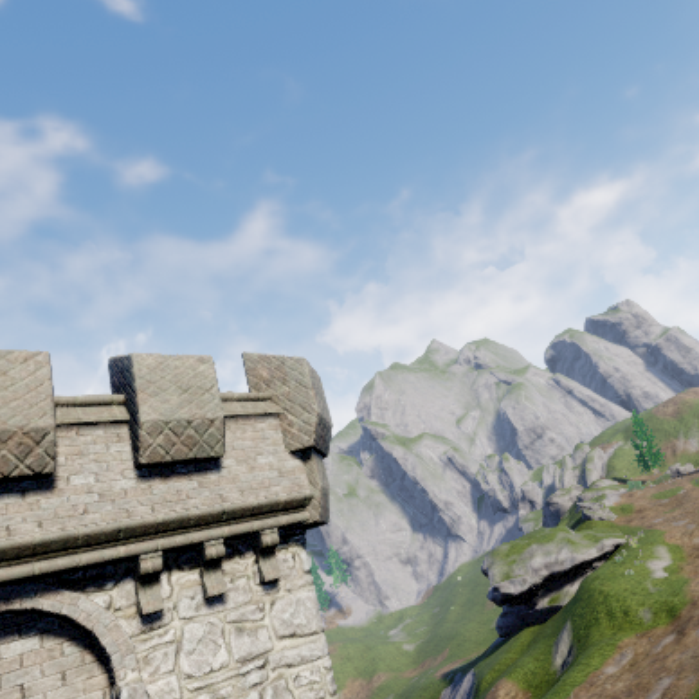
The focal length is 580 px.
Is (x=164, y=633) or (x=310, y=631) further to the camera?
(x=310, y=631)

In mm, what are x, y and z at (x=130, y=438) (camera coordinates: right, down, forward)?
(-3426, 1460, 9835)

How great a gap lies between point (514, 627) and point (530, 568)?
7312mm

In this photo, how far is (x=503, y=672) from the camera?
45.5 meters

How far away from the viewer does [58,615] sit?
869 centimetres

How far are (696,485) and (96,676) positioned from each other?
65.2 m

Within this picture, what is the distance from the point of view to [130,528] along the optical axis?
919 centimetres

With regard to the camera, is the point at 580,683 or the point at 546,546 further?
the point at 546,546

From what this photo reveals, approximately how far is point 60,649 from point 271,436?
4.41 meters

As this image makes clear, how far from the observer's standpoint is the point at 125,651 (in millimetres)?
8802

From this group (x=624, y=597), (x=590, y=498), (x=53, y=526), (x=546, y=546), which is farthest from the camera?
(x=590, y=498)

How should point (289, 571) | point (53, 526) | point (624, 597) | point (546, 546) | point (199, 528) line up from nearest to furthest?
point (53, 526) → point (199, 528) → point (289, 571) → point (624, 597) → point (546, 546)

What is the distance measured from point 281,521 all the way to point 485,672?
1845 inches

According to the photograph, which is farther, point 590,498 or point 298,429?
point 590,498

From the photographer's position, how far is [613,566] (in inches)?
1697

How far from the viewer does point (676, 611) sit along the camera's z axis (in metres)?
34.5

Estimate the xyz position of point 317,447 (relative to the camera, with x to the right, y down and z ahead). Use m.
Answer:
(-0.54, 1.97, 11.56)

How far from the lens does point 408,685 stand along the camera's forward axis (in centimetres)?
7082

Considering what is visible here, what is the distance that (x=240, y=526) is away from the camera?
33.4 feet

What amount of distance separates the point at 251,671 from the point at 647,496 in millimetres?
63541

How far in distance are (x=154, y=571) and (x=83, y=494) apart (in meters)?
1.57

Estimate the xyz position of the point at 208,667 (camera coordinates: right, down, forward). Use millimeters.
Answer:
(-2114, 4959, 9324)

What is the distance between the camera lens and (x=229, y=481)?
34.1 ft
